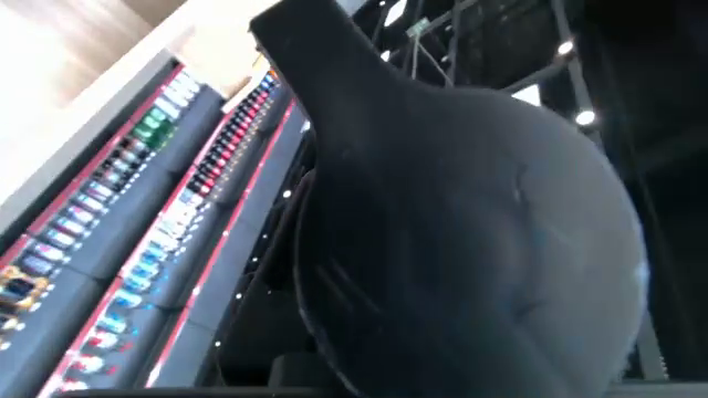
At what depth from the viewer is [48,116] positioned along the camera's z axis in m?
0.566

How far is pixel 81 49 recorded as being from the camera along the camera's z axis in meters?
0.668

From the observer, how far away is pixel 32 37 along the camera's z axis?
614 millimetres

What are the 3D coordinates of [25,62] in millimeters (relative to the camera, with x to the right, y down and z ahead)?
(-539, -226, 592)

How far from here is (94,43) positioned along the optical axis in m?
0.691

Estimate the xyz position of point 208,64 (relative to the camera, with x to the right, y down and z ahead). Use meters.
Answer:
(-0.359, -0.337, 0.900)

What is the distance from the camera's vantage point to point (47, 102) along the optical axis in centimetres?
59.0

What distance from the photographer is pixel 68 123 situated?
0.532 metres

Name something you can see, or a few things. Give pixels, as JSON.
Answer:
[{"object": "packet", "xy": [153, 129]}]

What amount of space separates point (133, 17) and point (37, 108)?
321 millimetres

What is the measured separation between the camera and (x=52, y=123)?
545 mm

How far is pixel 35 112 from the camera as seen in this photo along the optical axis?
0.573 m
